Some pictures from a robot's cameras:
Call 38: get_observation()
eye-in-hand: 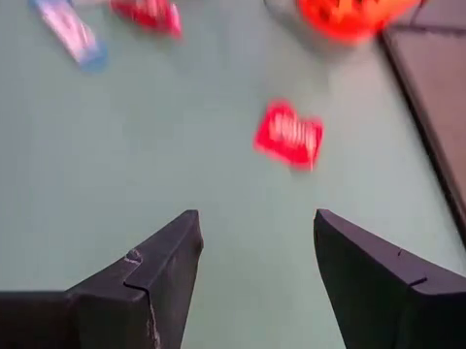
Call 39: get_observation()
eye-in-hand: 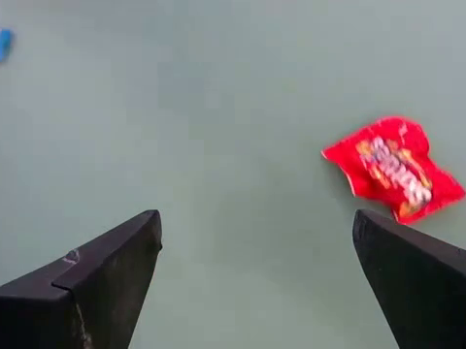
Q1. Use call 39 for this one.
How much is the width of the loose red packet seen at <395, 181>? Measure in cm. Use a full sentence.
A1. Measured across, the loose red packet seen at <395, 181> comes to 5.9cm.

